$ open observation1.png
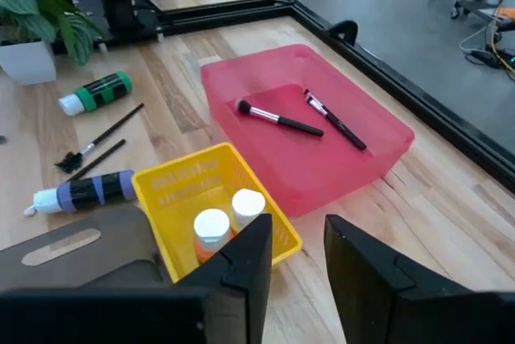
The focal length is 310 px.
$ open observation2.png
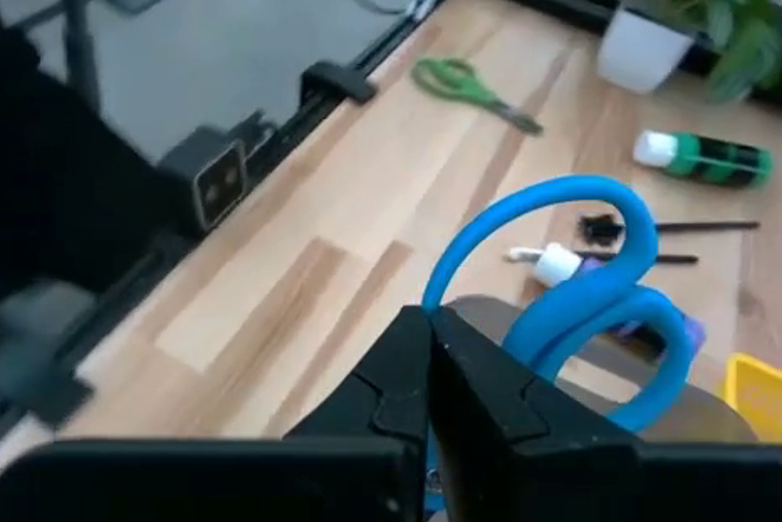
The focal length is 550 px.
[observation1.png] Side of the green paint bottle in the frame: left.
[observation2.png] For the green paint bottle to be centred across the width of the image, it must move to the left.
